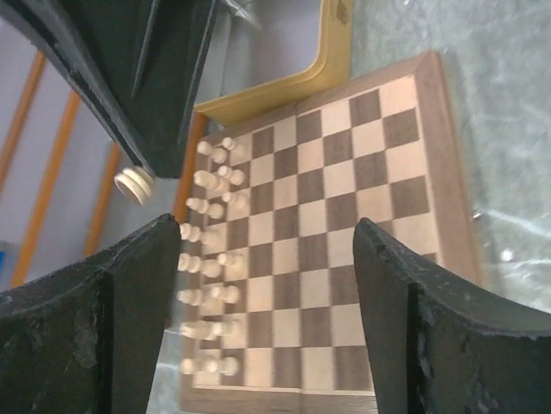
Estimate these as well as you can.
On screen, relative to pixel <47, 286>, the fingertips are higher.
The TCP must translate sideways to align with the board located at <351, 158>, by 6.4 cm to the right.
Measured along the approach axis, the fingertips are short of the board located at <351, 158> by 17.4 cm.
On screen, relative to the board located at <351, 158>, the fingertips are lower.
